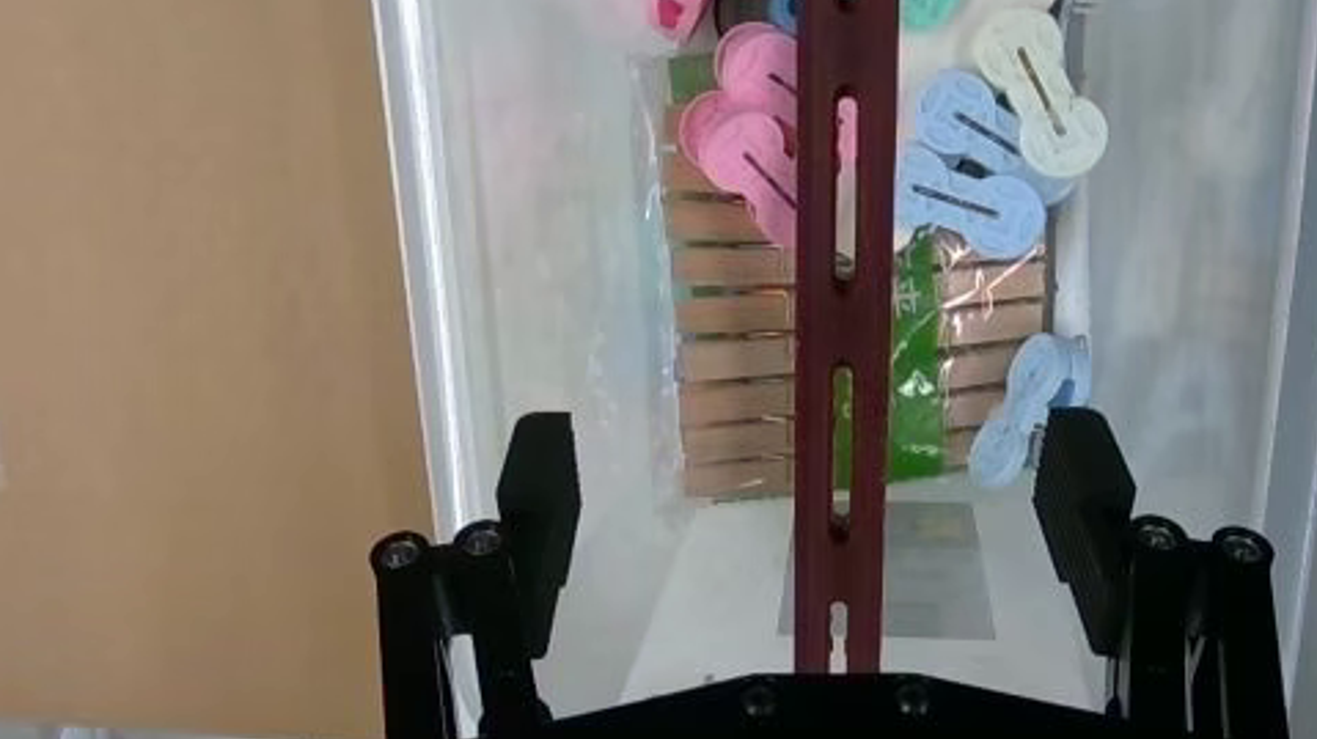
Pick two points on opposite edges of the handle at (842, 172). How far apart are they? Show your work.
True size ≈ 1.7 cm
Edges: (795, 172), (894, 173)
Size in pixels = √((894 − 795)² + (173 − 172)²) = 99 px
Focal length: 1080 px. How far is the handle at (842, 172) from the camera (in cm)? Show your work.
Depth = focal length × true size ÷ size in pixels = 1080 × 1.7 ÷ 99 = 18.5 cm
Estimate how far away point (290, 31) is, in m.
0.418
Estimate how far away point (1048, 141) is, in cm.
30.9
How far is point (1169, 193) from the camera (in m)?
0.342
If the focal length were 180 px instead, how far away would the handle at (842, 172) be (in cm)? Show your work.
Depth = focal length × true size ÷ size in pixels = 180 × 1.7 ÷ 99 = 3.1 cm
